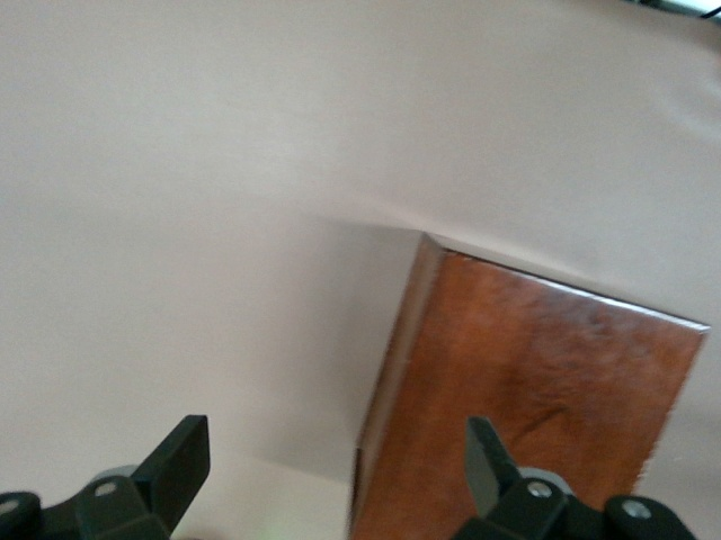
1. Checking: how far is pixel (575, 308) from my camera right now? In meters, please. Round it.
0.40 meters from the camera.
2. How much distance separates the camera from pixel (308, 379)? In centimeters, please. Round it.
Looks like 65 centimeters.
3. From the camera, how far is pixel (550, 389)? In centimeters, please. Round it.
Roughly 42 centimeters.
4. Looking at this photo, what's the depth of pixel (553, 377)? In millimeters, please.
I'd say 414 millimeters.
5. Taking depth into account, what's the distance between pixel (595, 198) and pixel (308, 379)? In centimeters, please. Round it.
Best guess: 48 centimeters.
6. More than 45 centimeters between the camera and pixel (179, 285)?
yes
